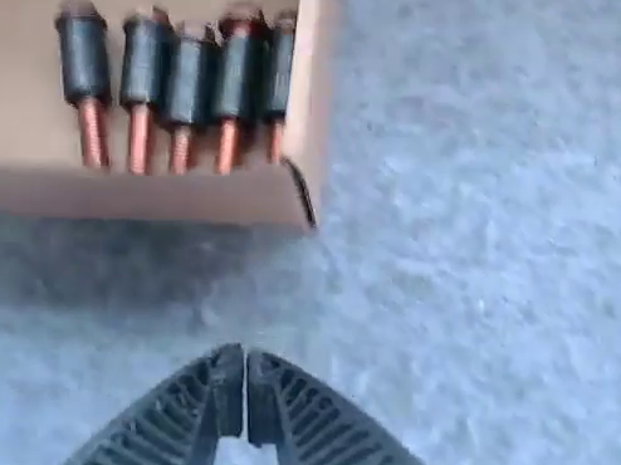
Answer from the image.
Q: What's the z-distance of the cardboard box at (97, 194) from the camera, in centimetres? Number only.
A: 19
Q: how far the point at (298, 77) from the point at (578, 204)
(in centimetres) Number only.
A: 11
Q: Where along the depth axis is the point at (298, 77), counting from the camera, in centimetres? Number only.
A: 16
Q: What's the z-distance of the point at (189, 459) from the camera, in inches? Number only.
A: 4
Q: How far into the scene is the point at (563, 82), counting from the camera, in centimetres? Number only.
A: 21
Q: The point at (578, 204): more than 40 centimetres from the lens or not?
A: No
